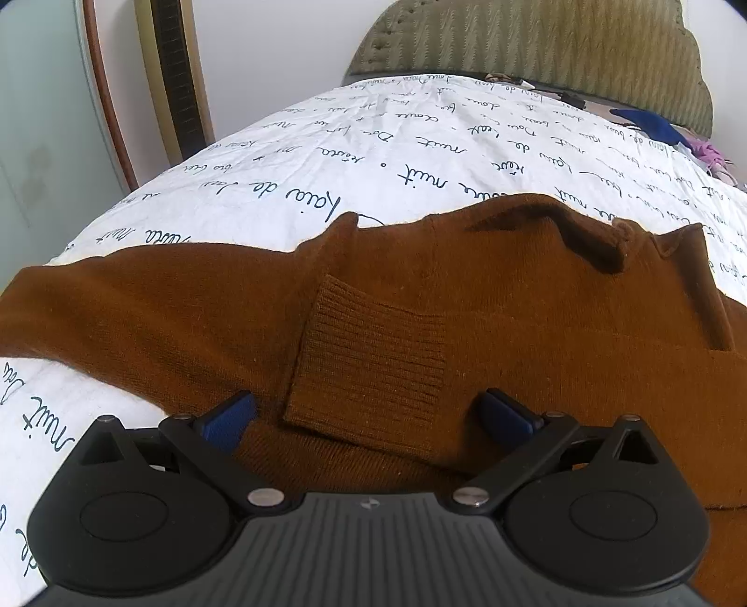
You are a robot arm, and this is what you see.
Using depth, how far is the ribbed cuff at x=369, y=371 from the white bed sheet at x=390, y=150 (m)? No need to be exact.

Around 0.20 meters

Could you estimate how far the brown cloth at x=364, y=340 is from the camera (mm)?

Around 144 millimeters

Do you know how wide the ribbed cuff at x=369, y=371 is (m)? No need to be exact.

Around 0.06 meters

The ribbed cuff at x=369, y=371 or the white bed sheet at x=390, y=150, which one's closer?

The ribbed cuff

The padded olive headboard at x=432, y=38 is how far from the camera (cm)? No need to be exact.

Around 76 centimeters

